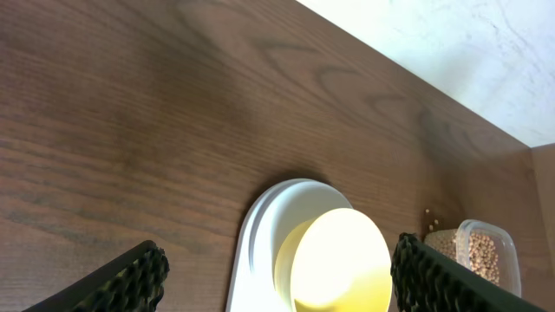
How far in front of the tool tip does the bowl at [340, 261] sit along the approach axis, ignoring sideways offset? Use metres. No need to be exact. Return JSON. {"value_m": 0.13}
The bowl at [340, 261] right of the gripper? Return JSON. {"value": true}
